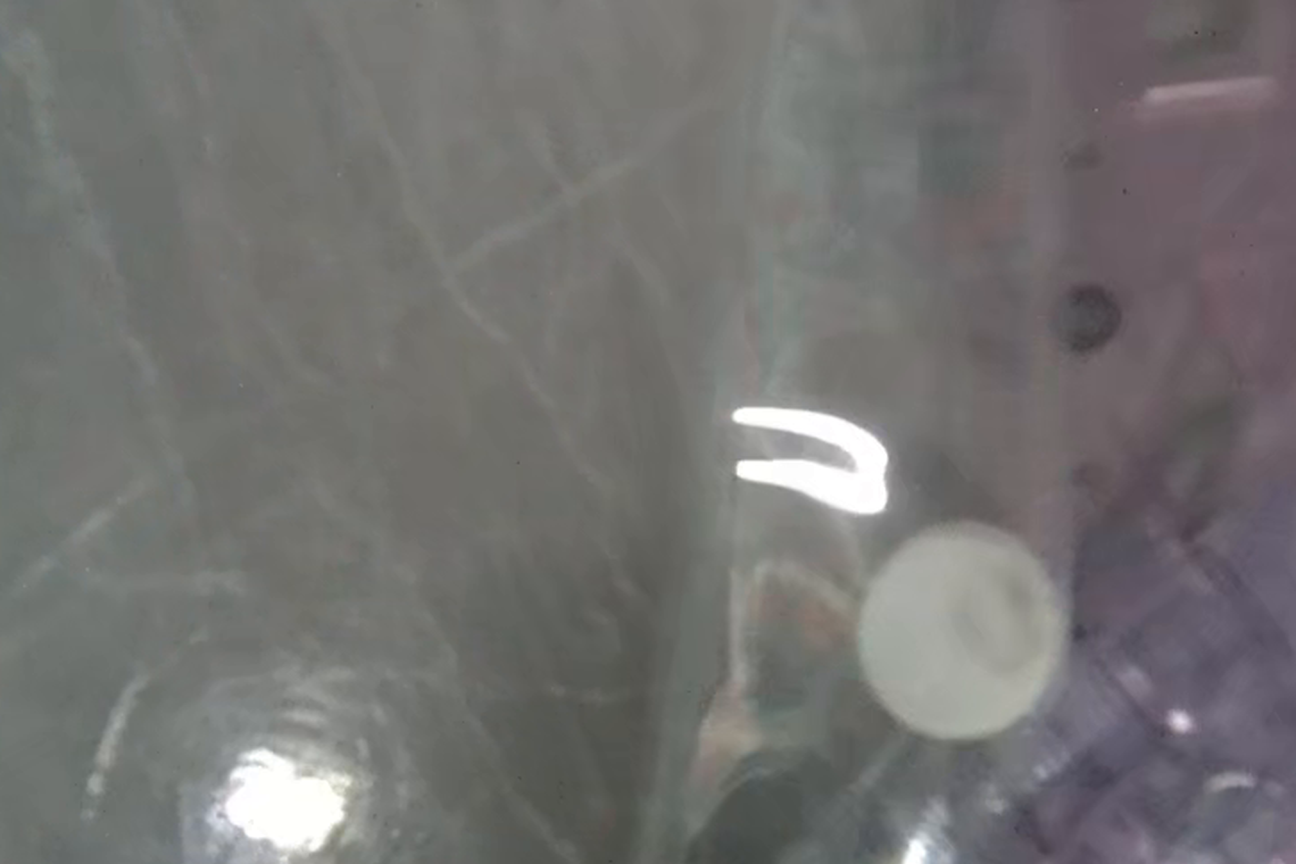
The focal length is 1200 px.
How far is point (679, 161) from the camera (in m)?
0.079
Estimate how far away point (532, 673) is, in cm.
8.7
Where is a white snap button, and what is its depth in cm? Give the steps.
Pixel: (959, 631)
Opposite edges: (880, 705), (1042, 560)
Size in pixels = sqrt((1042 - 880)**2 + (705 - 560)**2) = 217 px
True size ~ 1.5 cm
Distance from the camera = focal length * true size / size in pixels = 1200 * 1.5 / 217 = 8.3 cm
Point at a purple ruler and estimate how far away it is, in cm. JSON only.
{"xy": [1237, 40], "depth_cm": 7.6}
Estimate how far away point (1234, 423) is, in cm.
8.1
